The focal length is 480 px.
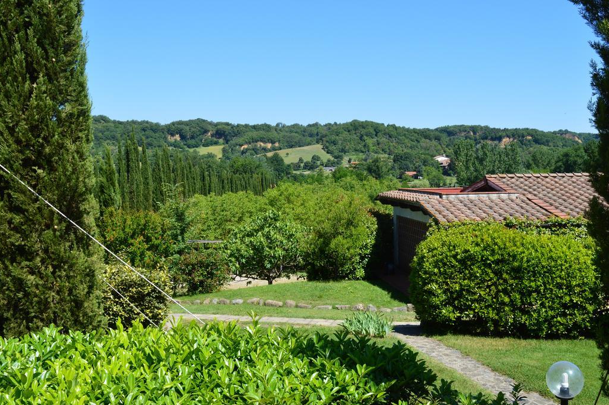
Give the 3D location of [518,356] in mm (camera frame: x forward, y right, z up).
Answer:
(8412, 3755, -2697)

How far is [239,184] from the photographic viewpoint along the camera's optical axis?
6385cm

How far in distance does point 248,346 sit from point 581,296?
26.4 ft

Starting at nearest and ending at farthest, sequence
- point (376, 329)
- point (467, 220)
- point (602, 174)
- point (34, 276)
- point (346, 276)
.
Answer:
point (602, 174) → point (34, 276) → point (376, 329) → point (467, 220) → point (346, 276)

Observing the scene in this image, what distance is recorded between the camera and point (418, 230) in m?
18.4

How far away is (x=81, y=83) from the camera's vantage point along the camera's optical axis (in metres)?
6.99

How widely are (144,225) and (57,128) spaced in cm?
1179

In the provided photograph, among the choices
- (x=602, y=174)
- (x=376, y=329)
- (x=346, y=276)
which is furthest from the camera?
(x=346, y=276)

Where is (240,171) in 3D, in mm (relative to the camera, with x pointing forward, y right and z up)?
(76441, -10128, 4995)

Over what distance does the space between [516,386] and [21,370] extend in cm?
398

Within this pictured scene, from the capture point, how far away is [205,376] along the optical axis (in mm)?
3898

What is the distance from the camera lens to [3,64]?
6365mm

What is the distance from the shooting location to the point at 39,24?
21.5ft

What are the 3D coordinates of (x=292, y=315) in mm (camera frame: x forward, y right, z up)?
(12975, -330, -3045)

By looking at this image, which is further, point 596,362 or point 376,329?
point 376,329

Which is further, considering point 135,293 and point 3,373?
point 135,293

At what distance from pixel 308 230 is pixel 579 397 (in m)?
16.6

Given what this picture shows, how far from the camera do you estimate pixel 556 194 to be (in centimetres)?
1662

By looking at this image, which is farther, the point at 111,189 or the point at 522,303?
the point at 111,189

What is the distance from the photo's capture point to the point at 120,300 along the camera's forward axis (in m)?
9.82

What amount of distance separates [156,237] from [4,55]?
40.3 feet

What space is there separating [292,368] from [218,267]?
15.9 metres

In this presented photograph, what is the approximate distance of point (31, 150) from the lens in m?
6.49
